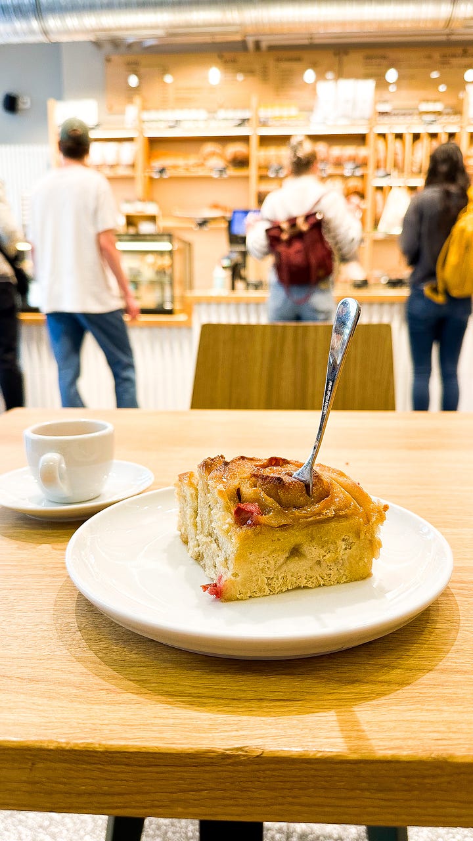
### need distance the white espresso cup at pixel (69, 457) to the white plate at pixel (261, 625)
Roughly is fine.
0.24 m

### need distance the rhubarb pastry slice at pixel (275, 526) to the metal fork at pixel (332, 377)
Roughly is fine.
0.09 m

### need distance the spot at (251, 675) to the spot at (262, 702)
Roughly is fine.
0.02 m

### need distance the spot at (186, 717) to the spot at (123, 677)
Roughly is fine.
0.04 m

### Identify whichever of the rhubarb pastry slice and the white espresso cup lies farther from the camera.
the white espresso cup

### Figure out whether the metal fork or the spot at (251, 675) is nearer the camera.
the spot at (251, 675)

### does the camera sit more than 0.6 m from the white plate at pixel (261, 625)
no

